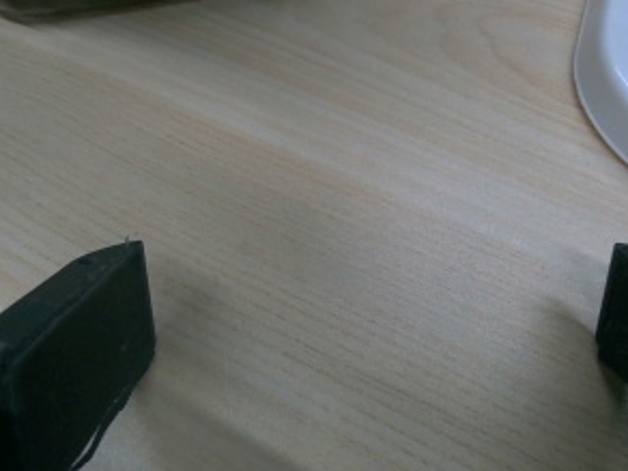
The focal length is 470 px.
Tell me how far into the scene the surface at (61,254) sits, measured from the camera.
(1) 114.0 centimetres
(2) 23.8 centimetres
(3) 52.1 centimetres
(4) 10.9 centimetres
4
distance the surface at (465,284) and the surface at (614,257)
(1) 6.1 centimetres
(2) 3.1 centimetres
2
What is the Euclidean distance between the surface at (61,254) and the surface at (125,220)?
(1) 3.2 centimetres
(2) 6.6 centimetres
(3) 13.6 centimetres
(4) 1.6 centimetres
4
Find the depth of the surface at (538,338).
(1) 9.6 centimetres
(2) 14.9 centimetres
1
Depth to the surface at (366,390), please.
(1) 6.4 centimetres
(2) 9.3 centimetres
2
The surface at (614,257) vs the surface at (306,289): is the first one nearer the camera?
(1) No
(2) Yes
2
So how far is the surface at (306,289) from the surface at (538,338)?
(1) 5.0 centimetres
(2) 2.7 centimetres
1
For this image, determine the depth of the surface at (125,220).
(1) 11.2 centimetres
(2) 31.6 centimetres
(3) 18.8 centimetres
1
